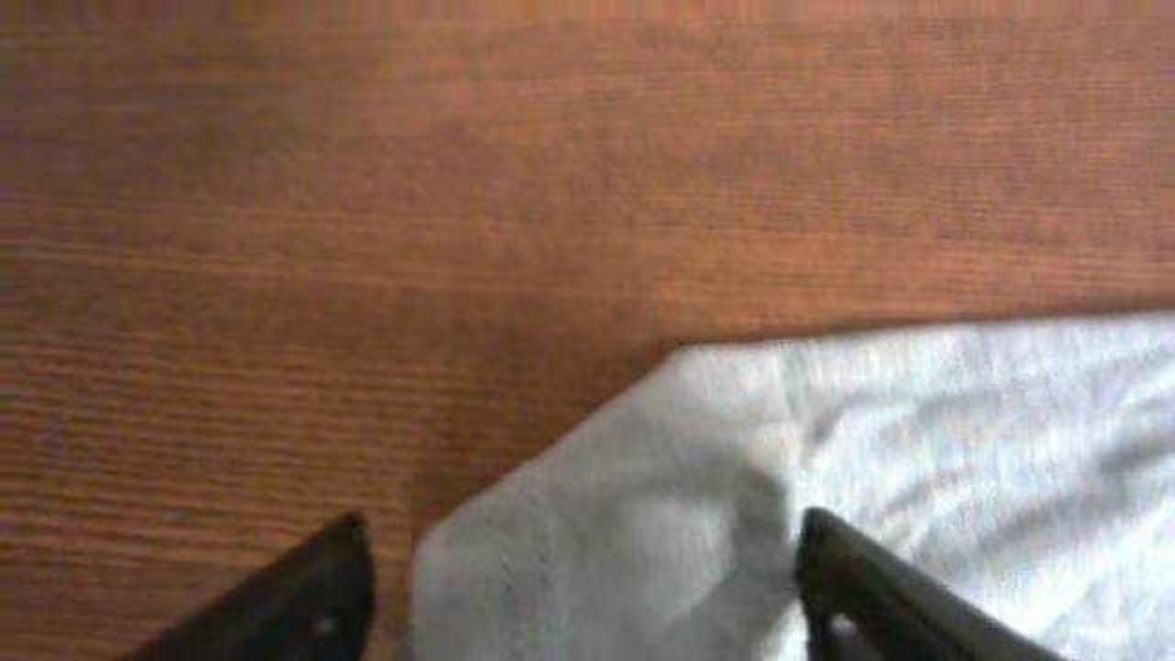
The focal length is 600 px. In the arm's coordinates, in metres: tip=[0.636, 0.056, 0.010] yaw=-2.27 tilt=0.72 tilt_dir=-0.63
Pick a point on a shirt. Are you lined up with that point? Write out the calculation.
Shirt: pixel (772, 533)
Spot straight below the gripper: (584, 540)
Gap right in the image ≈ 0.031 m
Gap up in the image ≈ 0.002 m
Image right, in the arm's axes = (cos(yaw), sin(yaw)) = (cos(-2.27), sin(-2.27)) = (-0.644, -0.765)
Image up, in the arm's axes = (-sin(yaw), cos(yaw)) = (0.765, -0.644)
Move = gap right × image right + gap up × image up = 0.031 × (-0.644, -0.765) + 0.002 × (0.765, -0.644) = (-0.018, -0.025) m
New position = tip + move = (0.636, 0.056) + (-0.018, -0.025) = (0.618, 0.031) m
Length of the move = √((-0.018)² + (-0.025)²) = 0.031 m
Lined up (within 0.02 m)? 0.031 ≥ 0.02, so no
